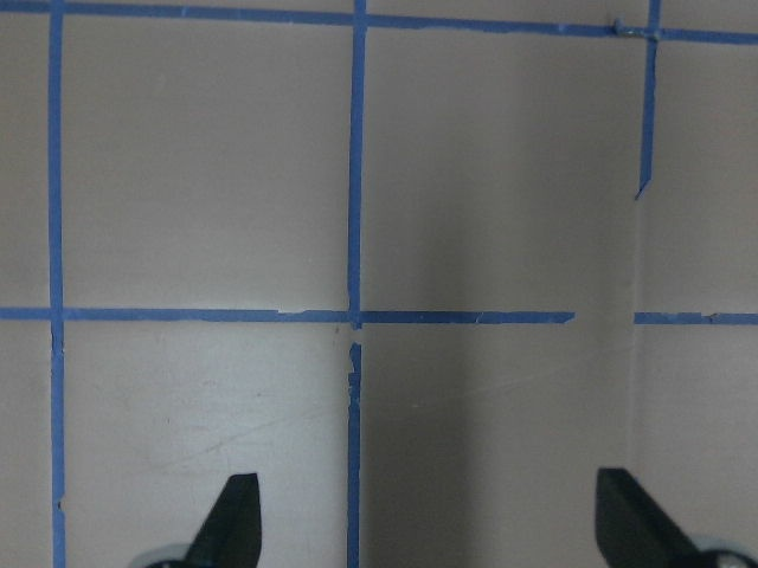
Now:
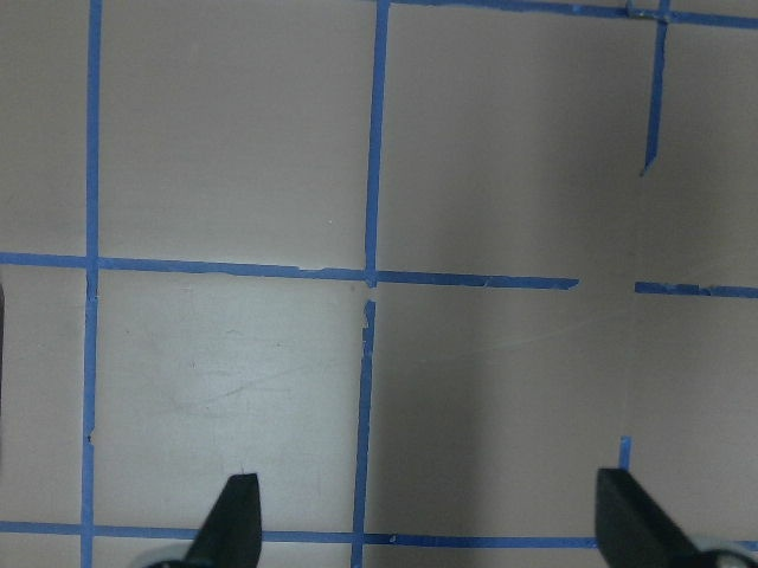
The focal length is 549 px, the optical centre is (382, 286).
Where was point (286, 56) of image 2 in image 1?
[256, 89]
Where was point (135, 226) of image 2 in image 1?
[102, 274]
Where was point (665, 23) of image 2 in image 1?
[654, 40]
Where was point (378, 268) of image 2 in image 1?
[362, 308]
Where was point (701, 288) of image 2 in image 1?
[704, 316]
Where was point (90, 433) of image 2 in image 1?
[60, 499]
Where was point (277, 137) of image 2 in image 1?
[251, 175]
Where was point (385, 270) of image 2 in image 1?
[370, 310]
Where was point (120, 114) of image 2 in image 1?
[82, 156]
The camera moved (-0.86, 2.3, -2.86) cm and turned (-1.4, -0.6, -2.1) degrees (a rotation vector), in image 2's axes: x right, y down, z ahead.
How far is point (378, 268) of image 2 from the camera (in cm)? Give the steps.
Same point in image 1: (362, 308)
Lens distortion: small
Corrected for the turn = (362, 308) rotated by (1.4, 0.6, 2.1) degrees = (367, 294)
Parallax in y = 294 - 268 = 26 px
Pixels from centre = 294 - 286 = 8 px
Depth = (focal length * move down - pixels from centre * move ahead) / parallax = (549 * 2.3 - 8 * (-2.86)) / 26 = (1262.7 - (-22.88)) / 26 = 1285.58 / 26 = 49.4 cm
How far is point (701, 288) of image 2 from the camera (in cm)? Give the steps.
Same point in image 1: (704, 316)
Lens distortion: small
Corrected for the turn = (704, 316) rotated by (1.4, 0.6, 2.1) degrees = (710, 315)
Parallax in y = 315 - 288 = 27 px
Pixels from centre = 315 - 286 = 29 px
Depth = (focal length * move down - pixels from centre * move ahead) / parallax = (549 * 2.3 - 29 * (-2.86)) / 27 = (1262.7 - (-82.94)) / 27 = 1345.64 / 27 = 49.8 cm
